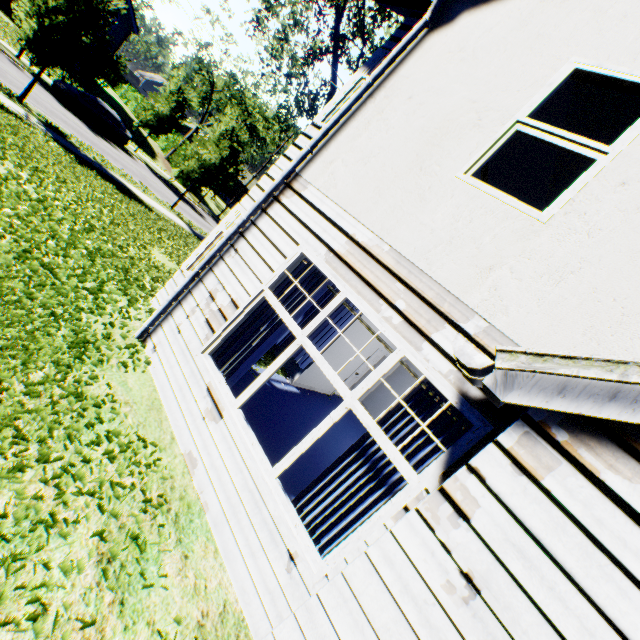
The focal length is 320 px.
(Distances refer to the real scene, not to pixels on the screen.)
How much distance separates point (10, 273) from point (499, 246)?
558cm

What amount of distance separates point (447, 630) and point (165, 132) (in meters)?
33.1

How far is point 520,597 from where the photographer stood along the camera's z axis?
1.78 metres

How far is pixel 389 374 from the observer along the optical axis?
13164mm

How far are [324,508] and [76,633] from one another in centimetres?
202

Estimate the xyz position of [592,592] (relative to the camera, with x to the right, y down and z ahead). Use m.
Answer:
(1.42, 1.42, 1.67)

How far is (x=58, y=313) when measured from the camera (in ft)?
13.0

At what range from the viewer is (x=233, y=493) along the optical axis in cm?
345

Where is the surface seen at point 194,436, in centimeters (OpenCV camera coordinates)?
(-154, 143, 392)

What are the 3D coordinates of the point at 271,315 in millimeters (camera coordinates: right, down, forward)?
(-647, -60, 4270)

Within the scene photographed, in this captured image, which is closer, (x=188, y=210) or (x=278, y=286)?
(x=278, y=286)

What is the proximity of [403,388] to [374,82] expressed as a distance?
419 inches

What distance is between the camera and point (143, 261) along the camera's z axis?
809cm

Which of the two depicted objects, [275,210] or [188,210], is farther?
[188,210]

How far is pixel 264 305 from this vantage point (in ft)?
14.5

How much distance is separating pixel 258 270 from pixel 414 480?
3.04 metres

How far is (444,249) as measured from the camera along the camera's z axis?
3.23m

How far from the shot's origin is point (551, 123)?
6.04 metres

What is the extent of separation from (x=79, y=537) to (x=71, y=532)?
71 mm

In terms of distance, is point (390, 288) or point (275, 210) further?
point (275, 210)

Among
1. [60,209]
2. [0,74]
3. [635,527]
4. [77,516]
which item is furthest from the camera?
[0,74]

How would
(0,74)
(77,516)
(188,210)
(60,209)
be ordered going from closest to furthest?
(77,516), (60,209), (0,74), (188,210)

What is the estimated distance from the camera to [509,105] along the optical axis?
339 centimetres
